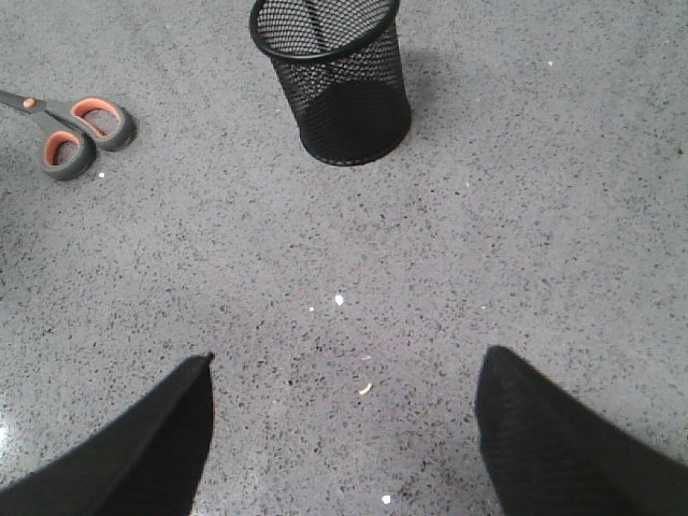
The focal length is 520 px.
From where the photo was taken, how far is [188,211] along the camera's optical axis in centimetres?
37.2

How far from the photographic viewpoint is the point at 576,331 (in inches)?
10.83

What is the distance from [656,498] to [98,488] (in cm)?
6.8

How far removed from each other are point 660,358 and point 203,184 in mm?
302

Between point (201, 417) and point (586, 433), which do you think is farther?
point (201, 417)

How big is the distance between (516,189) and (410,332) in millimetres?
114

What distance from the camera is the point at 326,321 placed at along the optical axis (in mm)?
306

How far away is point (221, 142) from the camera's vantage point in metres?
0.401

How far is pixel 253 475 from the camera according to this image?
270mm

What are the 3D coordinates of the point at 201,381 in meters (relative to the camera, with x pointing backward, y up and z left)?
(-0.101, -0.026, 0.028)

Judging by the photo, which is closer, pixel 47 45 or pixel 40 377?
pixel 40 377

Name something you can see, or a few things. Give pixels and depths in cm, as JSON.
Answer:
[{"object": "bucket", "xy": [334, 81], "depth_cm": 30.0}]

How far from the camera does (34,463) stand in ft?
0.973

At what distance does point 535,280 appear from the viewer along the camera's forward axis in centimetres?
29.4

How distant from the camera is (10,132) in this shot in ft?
1.503

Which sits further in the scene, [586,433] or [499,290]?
[499,290]

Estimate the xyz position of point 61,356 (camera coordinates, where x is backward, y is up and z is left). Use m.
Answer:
(-0.329, -0.068, 0.178)

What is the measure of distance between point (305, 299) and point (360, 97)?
12.6cm
